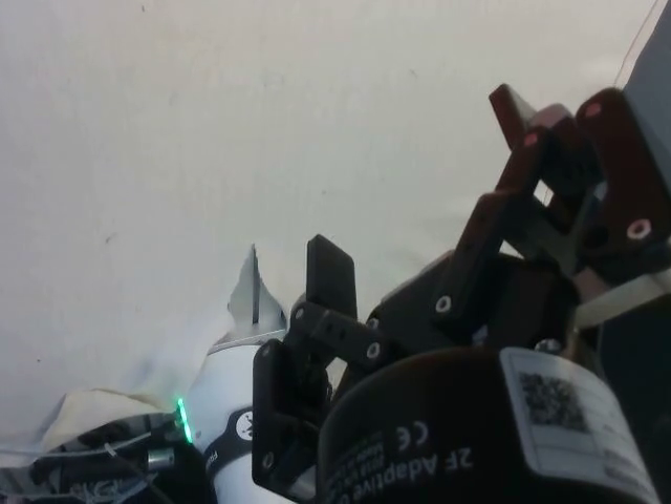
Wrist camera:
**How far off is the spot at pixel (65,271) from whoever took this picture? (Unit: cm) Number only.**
65.3

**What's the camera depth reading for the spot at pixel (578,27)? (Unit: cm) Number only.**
64.4

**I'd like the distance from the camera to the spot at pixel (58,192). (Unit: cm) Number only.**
57.6

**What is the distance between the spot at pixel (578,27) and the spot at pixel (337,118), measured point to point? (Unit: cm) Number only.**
26.0

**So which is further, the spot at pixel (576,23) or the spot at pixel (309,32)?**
spot at pixel (576,23)

